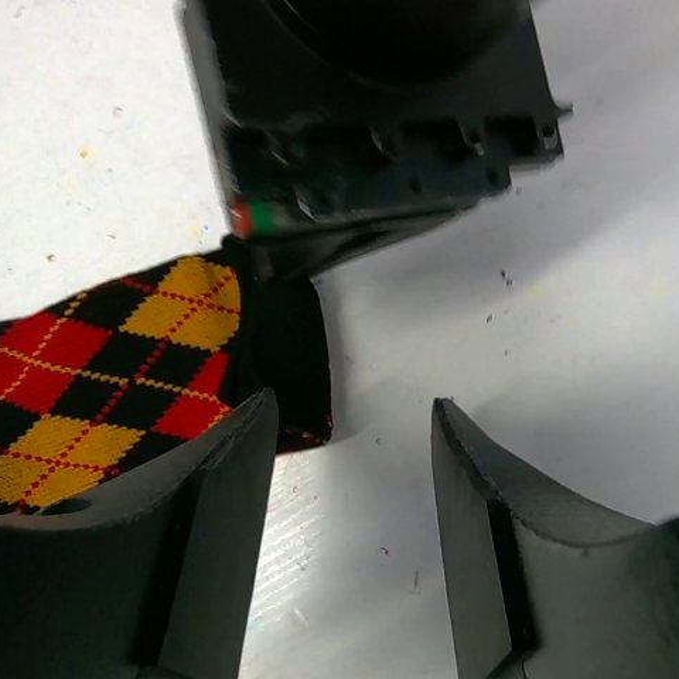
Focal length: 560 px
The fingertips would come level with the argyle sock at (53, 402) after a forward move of 0.023 meters.
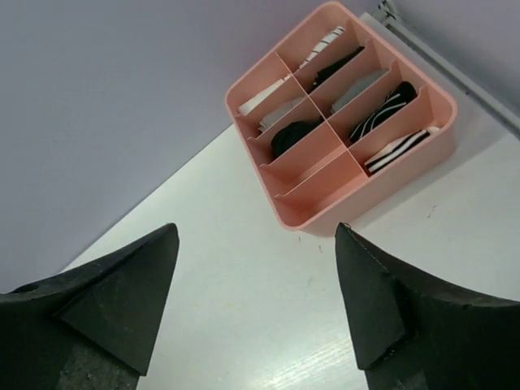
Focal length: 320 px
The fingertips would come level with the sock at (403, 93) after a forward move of 0.282 meters.
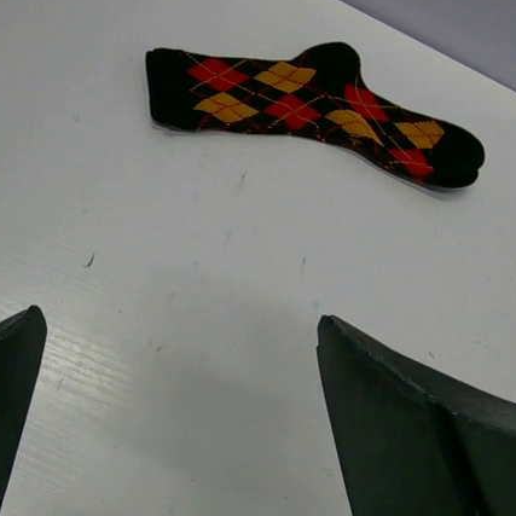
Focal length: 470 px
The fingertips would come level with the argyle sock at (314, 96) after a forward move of 0.312 meters.
